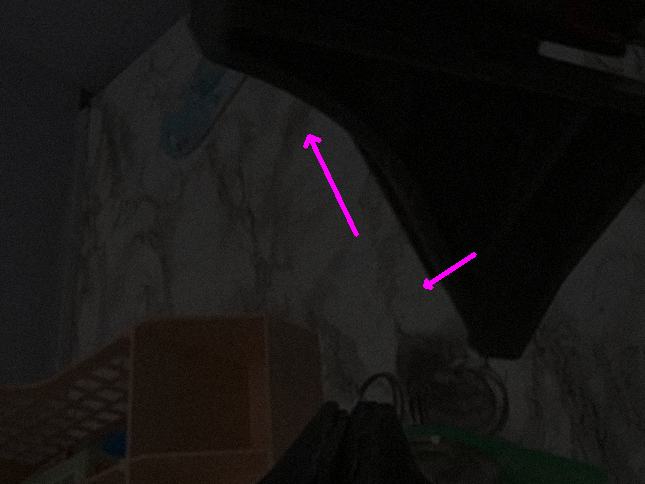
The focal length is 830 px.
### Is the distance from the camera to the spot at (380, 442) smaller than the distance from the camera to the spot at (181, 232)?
yep

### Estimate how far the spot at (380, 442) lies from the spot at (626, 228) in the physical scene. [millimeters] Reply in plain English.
Looks like 297 millimetres.

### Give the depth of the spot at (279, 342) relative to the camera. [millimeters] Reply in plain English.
It's roughly 477 millimetres from the lens.

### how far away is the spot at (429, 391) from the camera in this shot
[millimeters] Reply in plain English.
Looks like 429 millimetres.

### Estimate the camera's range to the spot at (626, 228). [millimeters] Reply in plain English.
The spot at (626, 228) sits about 381 millimetres away.

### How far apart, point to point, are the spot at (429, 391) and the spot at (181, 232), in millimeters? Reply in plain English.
298 millimetres or so.

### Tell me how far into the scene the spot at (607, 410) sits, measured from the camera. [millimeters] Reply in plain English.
I'd say 354 millimetres.

